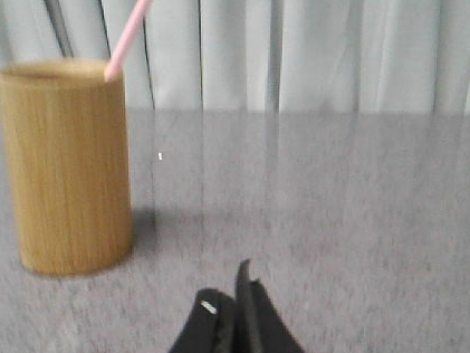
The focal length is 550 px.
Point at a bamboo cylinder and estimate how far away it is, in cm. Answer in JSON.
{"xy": [63, 115], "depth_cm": 33.9}
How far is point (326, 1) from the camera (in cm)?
72.6
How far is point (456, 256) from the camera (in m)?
0.405
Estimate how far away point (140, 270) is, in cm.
38.6
